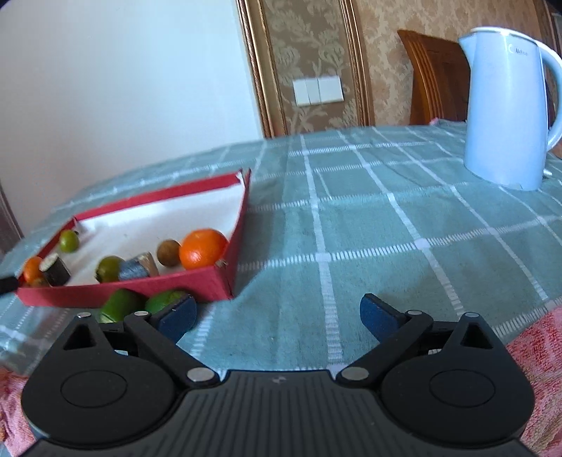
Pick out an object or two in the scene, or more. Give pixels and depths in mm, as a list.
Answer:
- teal checked cloth [386, 225]: 240 mm
- white switch plate [315, 91]: 788 mm

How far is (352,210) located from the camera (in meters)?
0.27

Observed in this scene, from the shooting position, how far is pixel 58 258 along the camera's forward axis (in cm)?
23.4

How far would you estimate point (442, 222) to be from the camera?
22.6 cm

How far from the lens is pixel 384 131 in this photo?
0.55 metres

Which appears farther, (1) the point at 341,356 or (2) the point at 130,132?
(2) the point at 130,132

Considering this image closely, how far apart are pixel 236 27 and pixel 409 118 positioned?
0.78 metres

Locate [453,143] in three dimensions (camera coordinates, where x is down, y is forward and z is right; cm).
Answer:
(-18.6, 43.0, 36.0)

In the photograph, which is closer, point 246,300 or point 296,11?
point 246,300

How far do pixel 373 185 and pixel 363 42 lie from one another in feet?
2.60

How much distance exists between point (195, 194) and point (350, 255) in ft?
0.74

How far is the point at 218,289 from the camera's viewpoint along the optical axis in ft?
0.61

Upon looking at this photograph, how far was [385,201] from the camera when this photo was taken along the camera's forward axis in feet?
0.92

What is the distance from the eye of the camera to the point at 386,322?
0.323 ft

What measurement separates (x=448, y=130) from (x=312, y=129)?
1.519 ft

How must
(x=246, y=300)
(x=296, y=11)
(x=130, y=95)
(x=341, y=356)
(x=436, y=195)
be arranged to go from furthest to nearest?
(x=130, y=95), (x=296, y=11), (x=436, y=195), (x=246, y=300), (x=341, y=356)

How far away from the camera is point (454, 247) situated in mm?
193

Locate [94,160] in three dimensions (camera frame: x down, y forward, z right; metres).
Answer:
(-0.279, 0.783, -0.689)
